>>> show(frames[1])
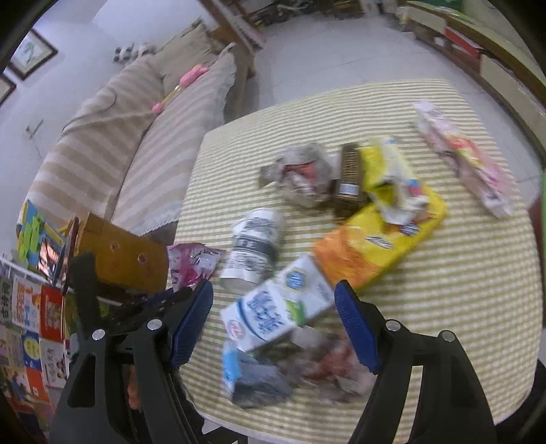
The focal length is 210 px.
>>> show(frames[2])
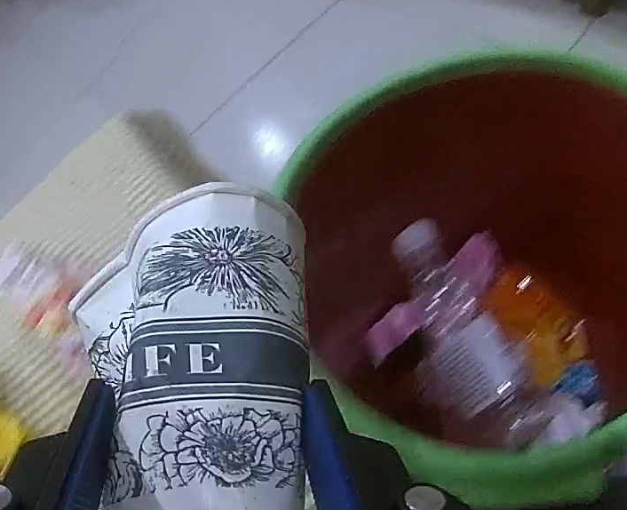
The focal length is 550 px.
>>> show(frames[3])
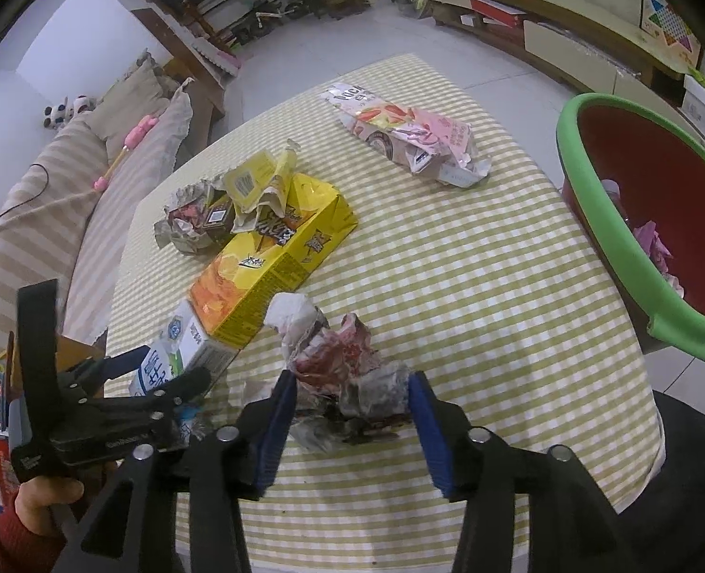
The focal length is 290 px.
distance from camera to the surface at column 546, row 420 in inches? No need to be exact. 5 inches
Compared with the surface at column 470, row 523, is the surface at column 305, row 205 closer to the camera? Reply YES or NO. NO
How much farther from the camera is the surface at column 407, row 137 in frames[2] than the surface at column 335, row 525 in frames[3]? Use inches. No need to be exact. 8 inches
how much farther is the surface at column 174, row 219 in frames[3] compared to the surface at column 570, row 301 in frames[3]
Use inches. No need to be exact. 4 inches
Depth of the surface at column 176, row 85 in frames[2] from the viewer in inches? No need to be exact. 53 inches
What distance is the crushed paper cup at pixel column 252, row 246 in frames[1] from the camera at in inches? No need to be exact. 8 inches
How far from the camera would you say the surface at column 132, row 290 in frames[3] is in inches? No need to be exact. 13 inches
